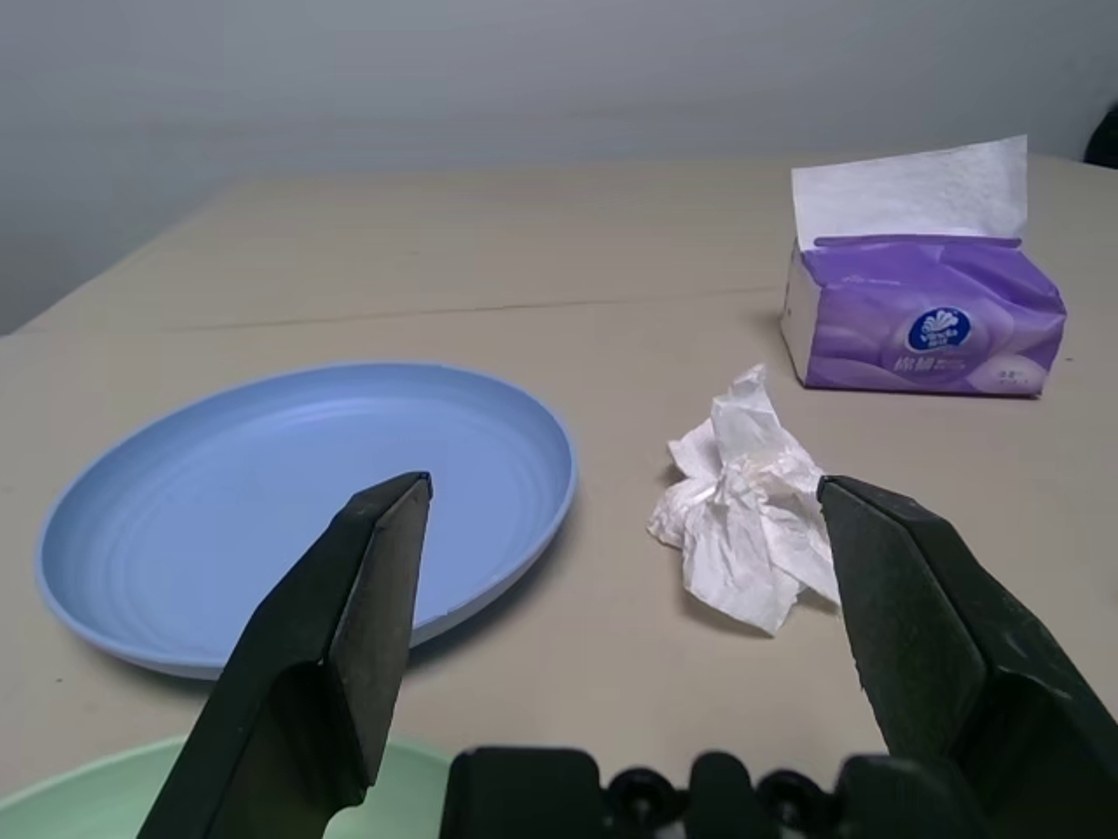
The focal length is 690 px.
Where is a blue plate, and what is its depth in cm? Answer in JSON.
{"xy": [177, 532], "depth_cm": 26.1}
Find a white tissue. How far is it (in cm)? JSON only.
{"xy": [743, 516], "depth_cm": 22.3}
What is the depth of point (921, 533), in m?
0.092
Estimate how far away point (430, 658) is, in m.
0.214
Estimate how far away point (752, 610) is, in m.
0.216
